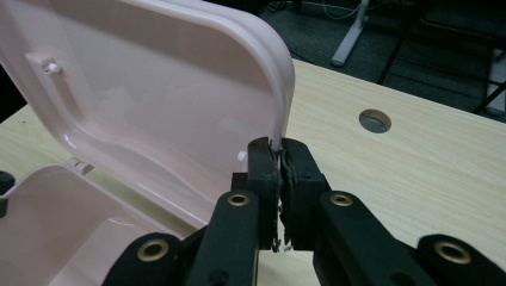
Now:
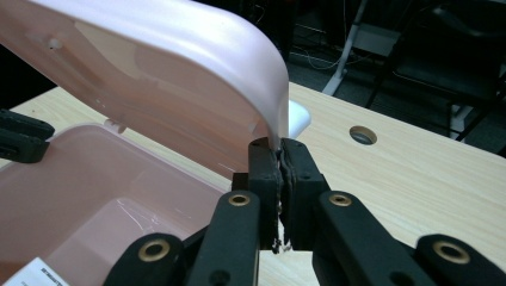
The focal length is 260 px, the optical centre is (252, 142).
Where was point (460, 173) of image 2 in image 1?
[489, 162]
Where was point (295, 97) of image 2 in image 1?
[299, 78]
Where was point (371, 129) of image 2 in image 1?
[386, 112]
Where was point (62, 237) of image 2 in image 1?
[59, 264]
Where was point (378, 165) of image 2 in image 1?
[391, 158]
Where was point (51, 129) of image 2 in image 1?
[11, 178]
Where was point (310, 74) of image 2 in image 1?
[327, 26]
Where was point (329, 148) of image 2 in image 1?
[335, 141]
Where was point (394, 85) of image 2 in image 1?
[424, 29]
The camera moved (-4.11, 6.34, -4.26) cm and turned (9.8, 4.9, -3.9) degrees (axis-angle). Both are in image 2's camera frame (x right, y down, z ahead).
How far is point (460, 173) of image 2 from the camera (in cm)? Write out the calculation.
Match in image 1: (489, 162)
Lens distortion: small
Without the rotation = (489, 162) rotated by (-9.8, -4.9, 3.9) degrees = (455, 220)
Parallax in y = 220 - 173 = 47 px
Pixels from centre = 220 - 142 = 78 px
Depth = (focal length * move down - pixels from centre * move ahead) / parallax = (260 * 6.34 - 78 * (-4.26)) / 47 = (1648.4 - (-332.28)) / 47 = 1980.68 / 47 = 42.1 cm
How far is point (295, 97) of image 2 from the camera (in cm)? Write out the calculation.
Match in image 1: (299, 78)
Lens distortion: small
Without the rotation = (299, 78) rotated by (-9.8, -4.9, 3.9) degrees = (278, 127)
Parallax in y = 127 - 97 = 30 px
Pixels from centre = 127 - 142 = -15 px
Depth = (focal length * move down - pixels from centre * move ahead) / parallax = (260 * 6.34 - (-15) * (-4.26)) / 30 = (1648.4 - 63.9) / 30 = 1584.5 / 30 = 52.8 cm
